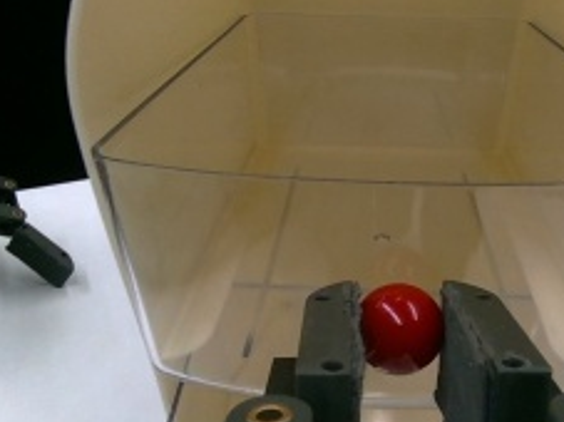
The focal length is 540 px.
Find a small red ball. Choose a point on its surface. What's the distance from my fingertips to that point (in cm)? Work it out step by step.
Where the fingertips would meet: at (394, 319), depth ~ 11.2 cm
Small red ball: at (398, 326), depth ~ 9.3 cm
Ahead = object depth - fingertip depth = 9.3 - 11.2 = -1.9 cm
Right of the fingertips ~ -0.1 cm
Down from the fingertips ~ 0.0 cm
Total distance = sqrt(ahead**2 + right**2 + down**2) = sqrt((-1.9)**2 + (-0.1)**2 + 0.0**2) = 1.9 cm
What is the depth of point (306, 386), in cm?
7.1
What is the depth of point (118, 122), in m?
0.122
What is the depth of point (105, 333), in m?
0.310
